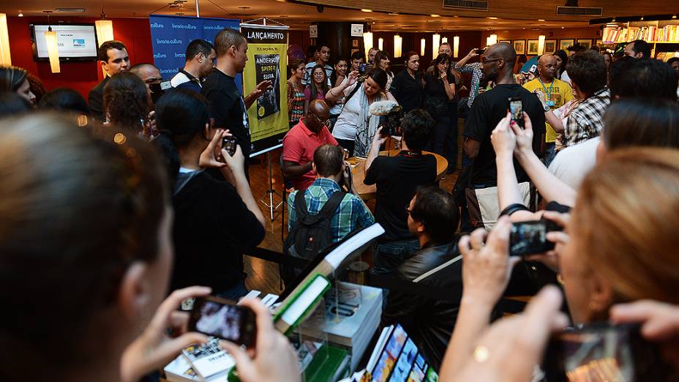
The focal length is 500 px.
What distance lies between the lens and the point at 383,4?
9.46 meters

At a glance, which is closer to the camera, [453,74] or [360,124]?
[360,124]

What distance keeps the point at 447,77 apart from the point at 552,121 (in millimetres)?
3708

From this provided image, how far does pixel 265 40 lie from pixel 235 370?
173 inches

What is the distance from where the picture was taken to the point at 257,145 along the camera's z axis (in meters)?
5.15

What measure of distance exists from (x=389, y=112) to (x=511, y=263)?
3622 millimetres

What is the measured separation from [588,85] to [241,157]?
2427 millimetres

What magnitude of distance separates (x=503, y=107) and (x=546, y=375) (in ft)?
9.66

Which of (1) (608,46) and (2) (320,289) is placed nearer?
(2) (320,289)

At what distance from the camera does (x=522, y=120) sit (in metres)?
2.03

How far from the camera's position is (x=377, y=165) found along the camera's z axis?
3475mm

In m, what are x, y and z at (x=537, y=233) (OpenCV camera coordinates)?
(0.44, 0.09, 1.10)

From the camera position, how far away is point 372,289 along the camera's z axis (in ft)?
5.34

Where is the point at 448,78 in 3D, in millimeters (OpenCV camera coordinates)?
(1660, -1704, 7516)

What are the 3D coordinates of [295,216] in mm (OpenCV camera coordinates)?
(-261, 152, 2973)

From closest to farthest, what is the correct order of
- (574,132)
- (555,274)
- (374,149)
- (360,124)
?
(555,274), (574,132), (374,149), (360,124)

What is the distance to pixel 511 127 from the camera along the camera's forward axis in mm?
1850

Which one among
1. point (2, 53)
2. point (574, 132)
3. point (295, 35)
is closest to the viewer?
point (574, 132)

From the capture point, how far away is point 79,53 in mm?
10797

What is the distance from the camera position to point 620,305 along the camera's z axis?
0.68 meters

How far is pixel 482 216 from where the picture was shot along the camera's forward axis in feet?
10.2

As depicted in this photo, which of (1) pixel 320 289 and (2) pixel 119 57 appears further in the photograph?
(2) pixel 119 57

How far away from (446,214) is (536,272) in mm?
477
